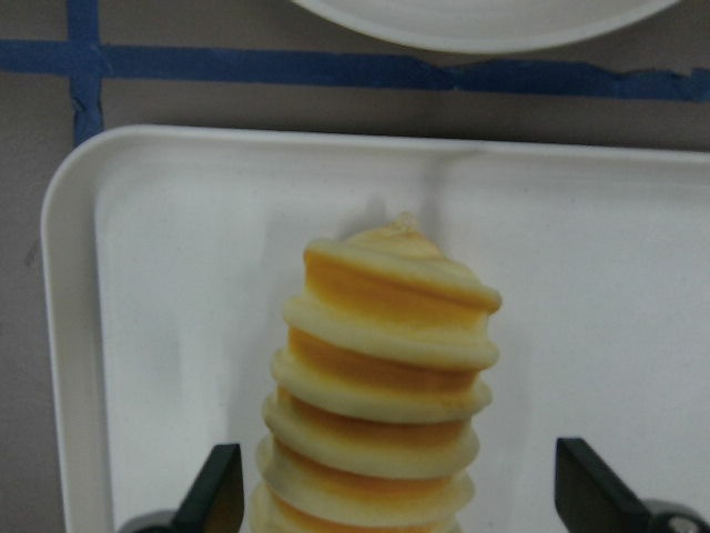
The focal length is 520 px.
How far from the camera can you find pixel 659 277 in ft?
0.548

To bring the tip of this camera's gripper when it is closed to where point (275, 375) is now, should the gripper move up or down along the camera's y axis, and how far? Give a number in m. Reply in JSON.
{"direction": "up", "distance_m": 0.028}

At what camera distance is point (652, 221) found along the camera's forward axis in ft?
0.537

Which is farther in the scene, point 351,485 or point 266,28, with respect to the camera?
point 266,28

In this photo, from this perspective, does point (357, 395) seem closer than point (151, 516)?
Yes

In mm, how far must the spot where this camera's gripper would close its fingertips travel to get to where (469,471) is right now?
40

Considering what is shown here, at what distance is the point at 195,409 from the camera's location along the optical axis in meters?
0.183

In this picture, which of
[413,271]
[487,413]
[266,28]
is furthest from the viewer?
[487,413]

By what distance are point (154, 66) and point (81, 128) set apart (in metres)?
0.032

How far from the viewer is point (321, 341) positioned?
0.134 metres

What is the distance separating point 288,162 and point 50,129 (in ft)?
0.260

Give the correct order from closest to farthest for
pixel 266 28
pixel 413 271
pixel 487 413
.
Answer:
pixel 413 271 < pixel 266 28 < pixel 487 413

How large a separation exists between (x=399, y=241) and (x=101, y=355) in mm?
113

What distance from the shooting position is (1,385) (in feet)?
0.614

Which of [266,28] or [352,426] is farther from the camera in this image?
[266,28]

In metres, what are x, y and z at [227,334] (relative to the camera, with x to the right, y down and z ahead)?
(-0.044, 0.023, 0.177)

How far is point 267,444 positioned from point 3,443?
0.115 metres

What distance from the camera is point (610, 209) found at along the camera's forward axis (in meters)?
0.163

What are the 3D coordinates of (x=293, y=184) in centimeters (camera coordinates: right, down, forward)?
(-2.1, -2.6, 16.6)

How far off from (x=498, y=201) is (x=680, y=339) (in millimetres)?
77

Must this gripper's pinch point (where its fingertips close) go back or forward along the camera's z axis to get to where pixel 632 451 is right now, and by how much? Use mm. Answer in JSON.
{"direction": "forward", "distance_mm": 19}

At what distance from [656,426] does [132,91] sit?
8.15 inches

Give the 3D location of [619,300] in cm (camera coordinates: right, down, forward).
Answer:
(8.6, 1.1, 16.9)

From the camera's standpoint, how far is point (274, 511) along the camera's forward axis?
14.2 cm

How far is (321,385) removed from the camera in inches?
5.23

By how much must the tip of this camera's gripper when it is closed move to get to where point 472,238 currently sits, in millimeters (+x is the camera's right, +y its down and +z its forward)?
(25, -67, 7)

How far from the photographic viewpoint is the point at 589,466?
126mm
